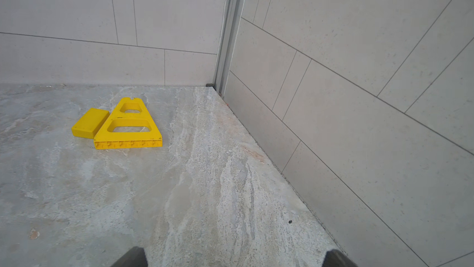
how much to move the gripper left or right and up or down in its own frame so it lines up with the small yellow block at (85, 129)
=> Left by 0.24 m, down by 0.02 m.
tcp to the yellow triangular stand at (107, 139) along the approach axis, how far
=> About 0.20 m.
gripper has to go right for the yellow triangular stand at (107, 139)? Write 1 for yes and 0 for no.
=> 0
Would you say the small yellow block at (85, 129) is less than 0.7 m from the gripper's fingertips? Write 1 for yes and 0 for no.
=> 1
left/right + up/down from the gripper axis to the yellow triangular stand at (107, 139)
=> Left by 0.20 m, down by 0.03 m.
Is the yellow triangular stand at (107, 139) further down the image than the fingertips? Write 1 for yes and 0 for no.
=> 0.
